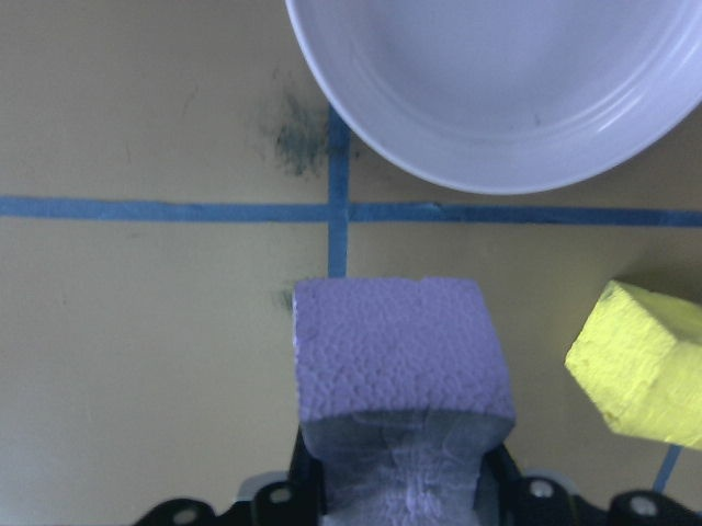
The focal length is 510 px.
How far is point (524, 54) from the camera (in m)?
0.230
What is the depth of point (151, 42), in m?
0.222
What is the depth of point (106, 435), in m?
0.317
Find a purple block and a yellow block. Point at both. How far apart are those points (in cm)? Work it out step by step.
Purple block: pixel (386, 344), depth ≈ 14.1 cm
Yellow block: pixel (634, 356), depth ≈ 26.0 cm
Offset across the image ≈ 13.7 cm
Depth offset = 26.0 - 14.1 = 11.9 cm
Straight-line distance = sqrt(offset across the image^2 + depth offset^2) = sqrt(13.7^2 + 11.9^2) = 18.1 cm
